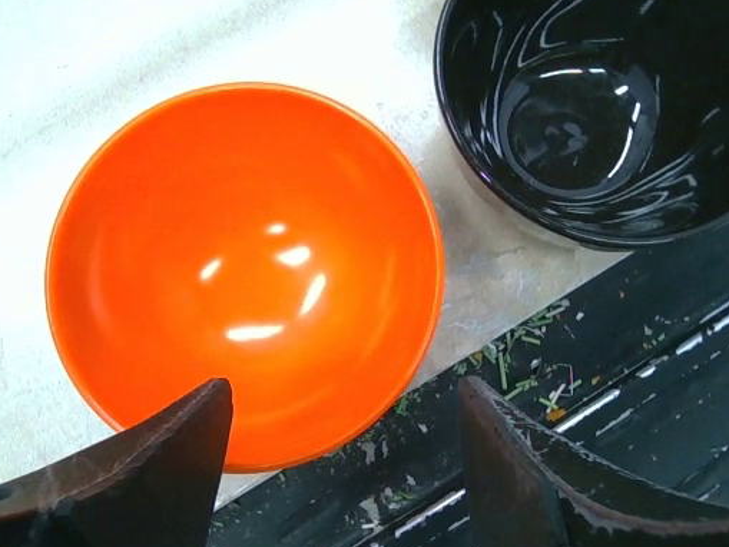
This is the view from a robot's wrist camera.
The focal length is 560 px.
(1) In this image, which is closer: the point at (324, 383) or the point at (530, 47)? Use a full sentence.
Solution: Between the point at (324, 383) and the point at (530, 47), the lens is nearest to the point at (324, 383).
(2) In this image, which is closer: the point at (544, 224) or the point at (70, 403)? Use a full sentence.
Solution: Between the point at (544, 224) and the point at (70, 403), the one more in the foreground is the point at (544, 224).
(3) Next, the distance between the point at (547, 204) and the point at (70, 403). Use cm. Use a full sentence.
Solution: A straight line from the point at (547, 204) to the point at (70, 403) would be 18.9 centimeters long.
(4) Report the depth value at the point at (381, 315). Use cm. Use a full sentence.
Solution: From where the picture was taken, the point at (381, 315) is about 17.2 centimeters away.
